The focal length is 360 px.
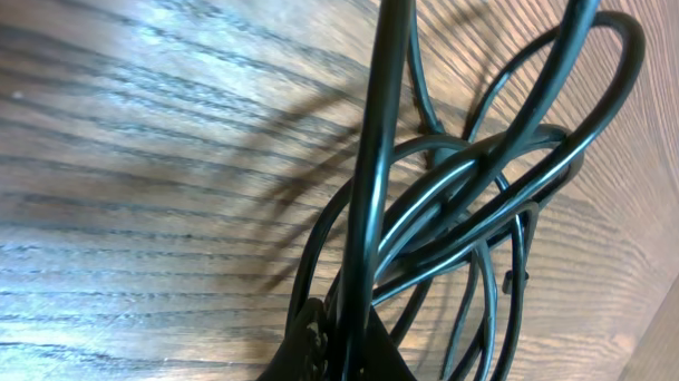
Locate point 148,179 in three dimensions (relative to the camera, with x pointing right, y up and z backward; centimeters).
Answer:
(-5.1, 0.3, -9.7)

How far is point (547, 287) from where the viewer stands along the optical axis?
29.3cm

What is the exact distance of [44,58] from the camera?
0.08 meters

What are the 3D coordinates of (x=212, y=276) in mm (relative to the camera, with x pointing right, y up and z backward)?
(-41, -28, -117)

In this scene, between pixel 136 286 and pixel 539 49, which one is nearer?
pixel 136 286

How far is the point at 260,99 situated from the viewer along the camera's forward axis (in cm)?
10.6

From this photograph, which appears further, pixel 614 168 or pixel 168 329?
pixel 614 168

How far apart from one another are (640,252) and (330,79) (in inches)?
19.65

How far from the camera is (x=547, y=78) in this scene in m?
0.09

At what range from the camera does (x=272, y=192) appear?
0.12 metres

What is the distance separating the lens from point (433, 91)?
0.14m

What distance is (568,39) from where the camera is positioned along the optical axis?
0.265 ft

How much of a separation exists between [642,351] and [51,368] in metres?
0.92

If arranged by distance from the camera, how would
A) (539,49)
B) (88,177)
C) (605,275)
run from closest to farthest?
1. (88,177)
2. (539,49)
3. (605,275)

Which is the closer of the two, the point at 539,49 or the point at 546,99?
the point at 546,99

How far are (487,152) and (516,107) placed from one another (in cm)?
9.3

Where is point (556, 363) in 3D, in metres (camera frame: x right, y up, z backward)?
(0.242, -0.193, -0.394)

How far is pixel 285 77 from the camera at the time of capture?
107mm

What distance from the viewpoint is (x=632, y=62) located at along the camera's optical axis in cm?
10.4

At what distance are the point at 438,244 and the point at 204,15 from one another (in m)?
0.09

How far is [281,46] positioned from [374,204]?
0.06 meters

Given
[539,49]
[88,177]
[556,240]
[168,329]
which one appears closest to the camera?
[88,177]

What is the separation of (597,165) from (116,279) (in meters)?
0.30
